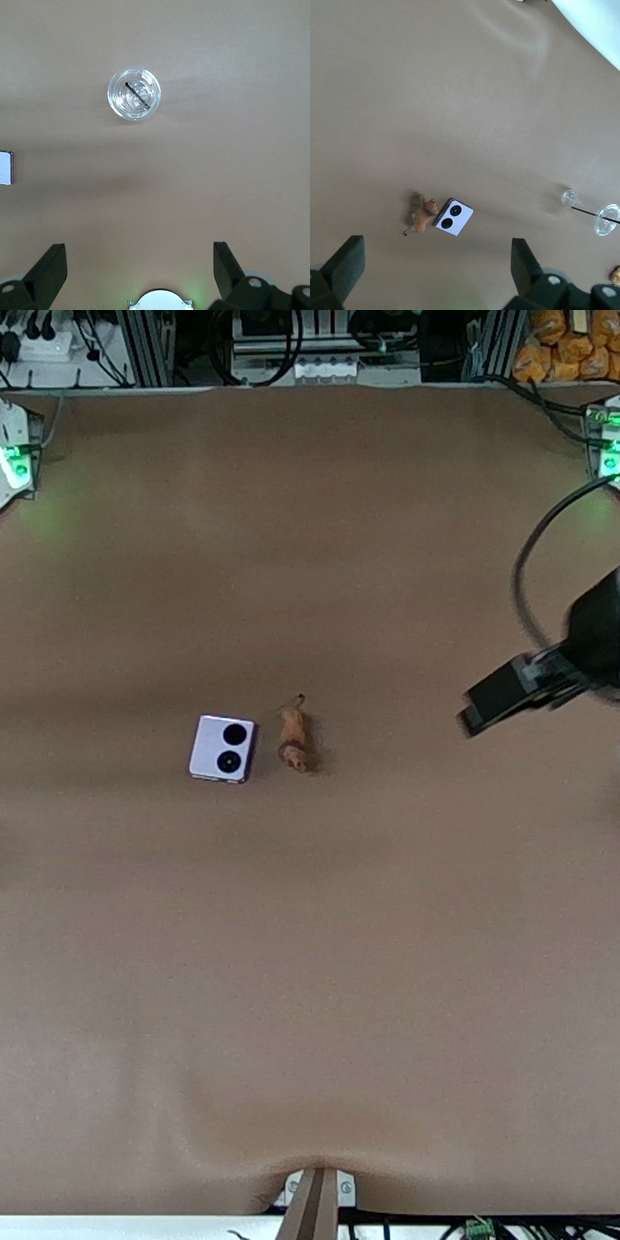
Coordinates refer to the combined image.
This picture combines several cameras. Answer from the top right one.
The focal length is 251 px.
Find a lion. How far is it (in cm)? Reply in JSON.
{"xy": [420, 217], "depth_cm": 57.6}
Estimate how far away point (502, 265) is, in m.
0.775
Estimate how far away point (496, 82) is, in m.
0.586
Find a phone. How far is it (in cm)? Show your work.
Location: (453, 217)
Opposite edges: (445, 231), (462, 202)
Size in the image = sqrt((462 - 445)^2 + (231 - 202)^2) = 34 px
True size ≈ 8.8 cm
Depth = focal length * true size / size in the image = 251 * 8.8 / 34 = 65.0 cm
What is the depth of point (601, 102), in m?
0.728
